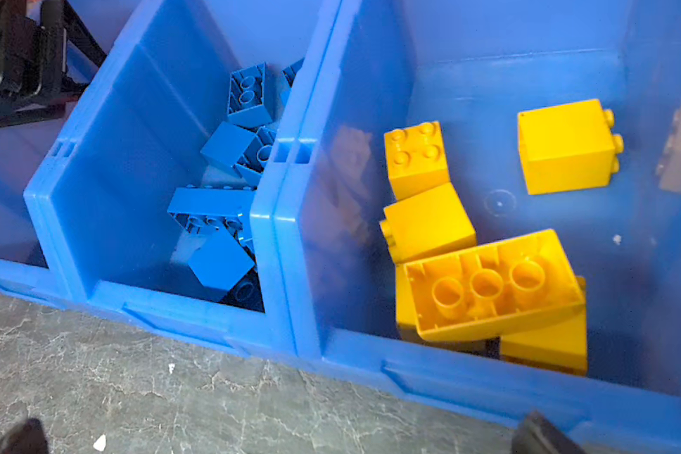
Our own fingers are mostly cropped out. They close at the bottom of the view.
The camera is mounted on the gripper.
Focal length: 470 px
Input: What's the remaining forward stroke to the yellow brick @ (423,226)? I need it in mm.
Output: About 151 mm.
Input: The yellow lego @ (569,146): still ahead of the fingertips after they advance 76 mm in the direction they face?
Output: yes
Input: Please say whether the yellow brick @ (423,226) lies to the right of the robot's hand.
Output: yes
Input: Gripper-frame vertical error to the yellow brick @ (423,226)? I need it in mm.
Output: Shift 43 mm down.
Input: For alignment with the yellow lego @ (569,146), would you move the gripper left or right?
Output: Right, no doubt.
